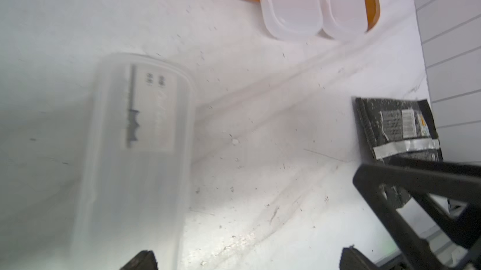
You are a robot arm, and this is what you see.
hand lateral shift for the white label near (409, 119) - 28.7 centimeters to the right
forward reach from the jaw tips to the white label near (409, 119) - 25.4 centimeters
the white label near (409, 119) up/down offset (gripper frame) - 2.5 centimeters down
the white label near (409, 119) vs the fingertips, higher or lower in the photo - higher
